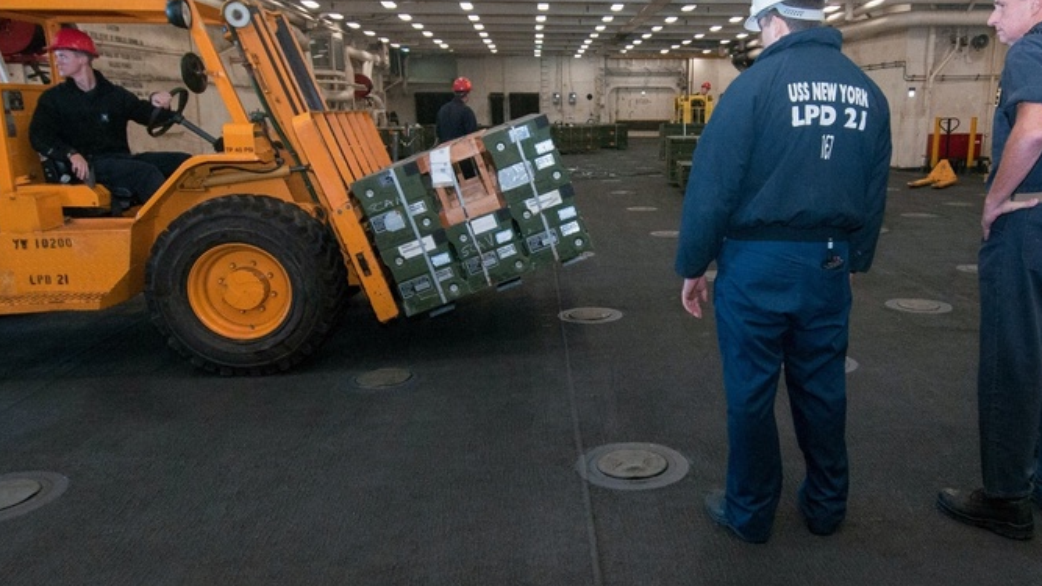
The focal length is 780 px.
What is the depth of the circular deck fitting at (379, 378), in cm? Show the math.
Edges: (355, 382), (411, 375)
Real size ≈ 35.5 cm
Size in pixels = √((411 - 355)² + (382 - 375)²) = 56 px
Depth = focal length × real size / size in pixels = 780 × 35.5 / 56 = 494.5 cm
